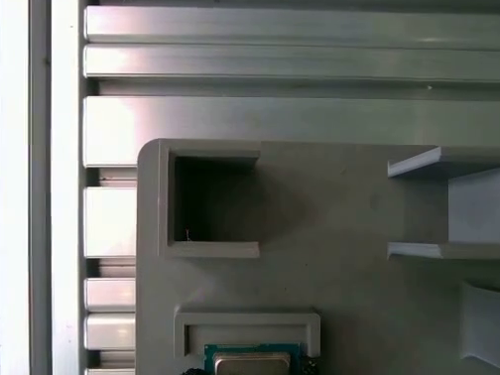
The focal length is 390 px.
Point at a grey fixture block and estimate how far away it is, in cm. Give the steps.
Position in the image: (490, 184)
Endpoints: (460, 150), (460, 258)
Size in pixels = 258 − 150 = 108 px
Physical size ≈ 3.7 cm
Distance = focal length × physical size ÷ size in pixels = 390 × 3.7 ÷ 108 = 13.4 cm
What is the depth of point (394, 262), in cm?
17.0
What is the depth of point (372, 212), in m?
0.170
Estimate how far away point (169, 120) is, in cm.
17.3
